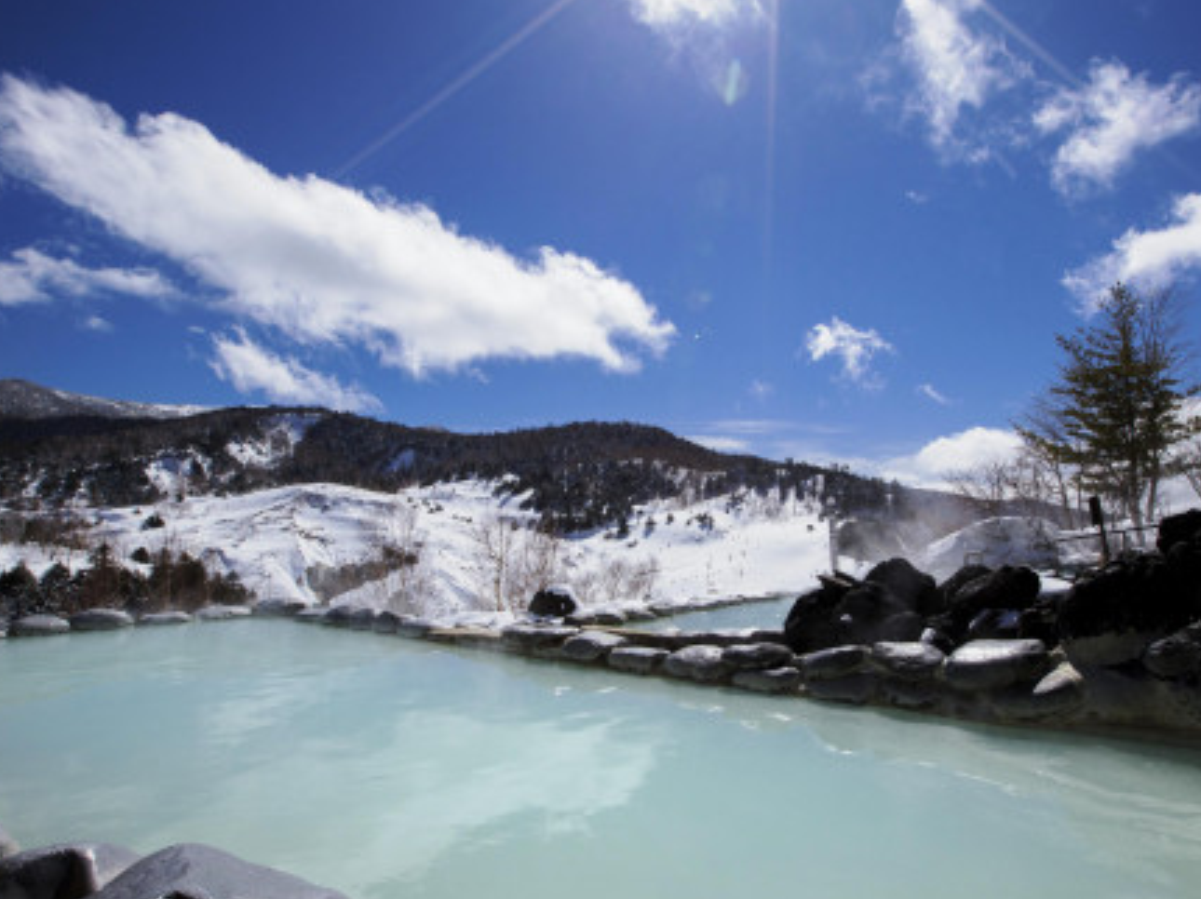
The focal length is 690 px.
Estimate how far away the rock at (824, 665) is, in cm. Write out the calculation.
Edges: (797, 668), (858, 658)
Physical size ≈ 42.1 cm
Apparent size = sqrt((858 - 797)^2 + (668 - 658)^2) = 62 px
Depth = focal length * physical size / apparent size = 690 * 42.1 / 62 = 468.5 cm
